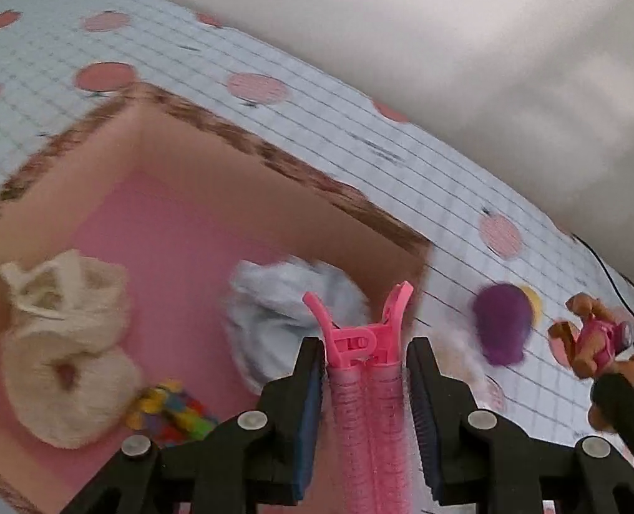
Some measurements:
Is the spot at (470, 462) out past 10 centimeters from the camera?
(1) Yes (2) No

(2) No

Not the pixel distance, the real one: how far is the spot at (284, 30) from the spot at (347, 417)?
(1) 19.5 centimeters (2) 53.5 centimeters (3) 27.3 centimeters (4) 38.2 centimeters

(2) 53.5 centimeters

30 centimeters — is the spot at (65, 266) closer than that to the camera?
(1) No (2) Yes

(2) Yes

